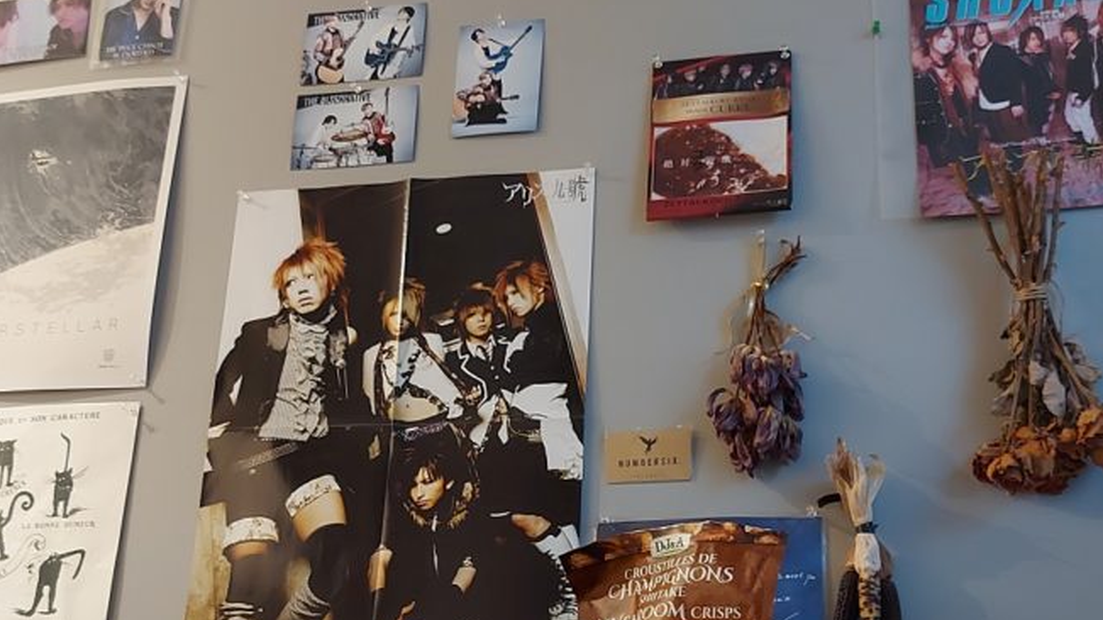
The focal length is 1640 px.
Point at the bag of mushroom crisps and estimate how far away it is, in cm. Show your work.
Pixel: (675, 592)
Edges: (581, 610), (778, 571)
Span in the image = √((778 − 581)² + (610 − 571)²) = 201 px
Physical span ≈ 15.3 cm
Depth = focal length × physical span ÷ span in the image = 1640 × 15.3 ÷ 201 = 124.8 cm
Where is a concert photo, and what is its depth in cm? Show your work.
Pixel: (363, 44)
Edges: (300, 56), (426, 29)
Span in the image = √((426 − 300)² + (56 − 29)²) = 129 px
Physical span ≈ 12.1 cm
Depth = focal length × physical span ÷ span in the image = 1640 × 12.1 ÷ 129 = 153.8 cm
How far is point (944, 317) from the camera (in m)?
1.33
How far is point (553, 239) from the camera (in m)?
1.44
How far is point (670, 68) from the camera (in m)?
1.46
